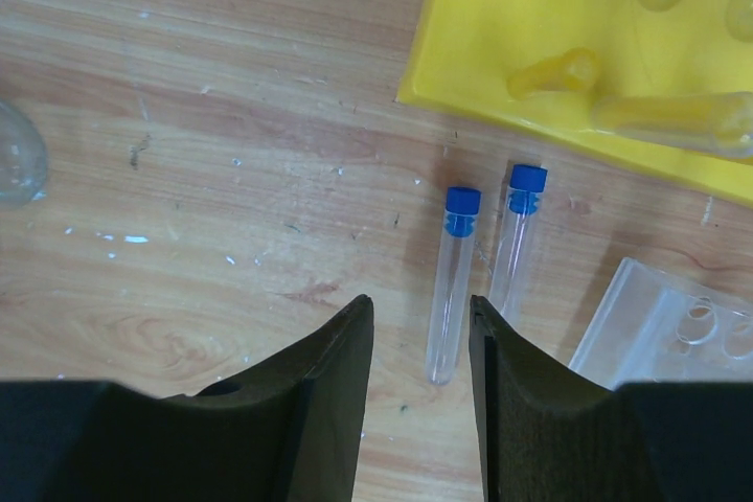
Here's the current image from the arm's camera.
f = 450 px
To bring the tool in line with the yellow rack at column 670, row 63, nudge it right.
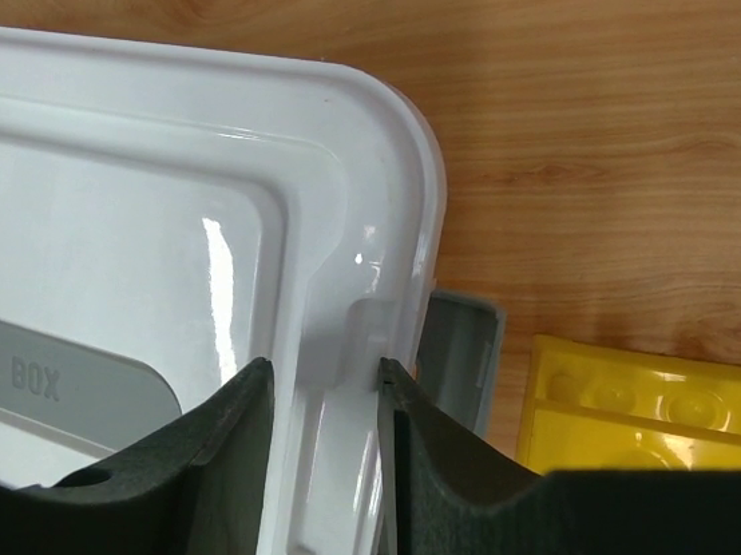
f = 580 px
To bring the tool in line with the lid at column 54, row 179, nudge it left.
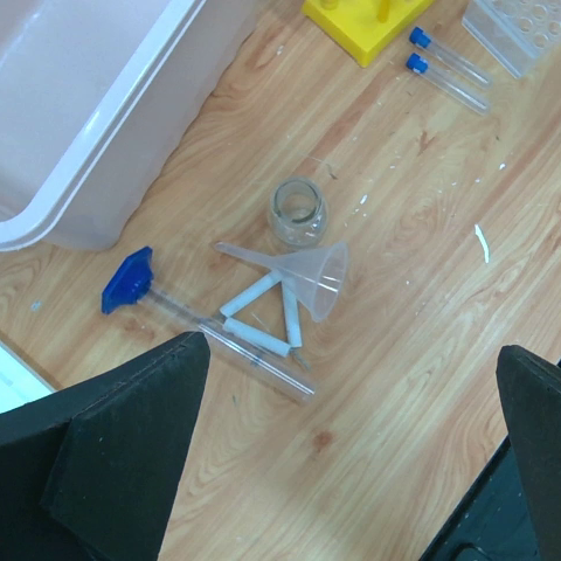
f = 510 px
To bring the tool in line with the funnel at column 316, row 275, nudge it left.
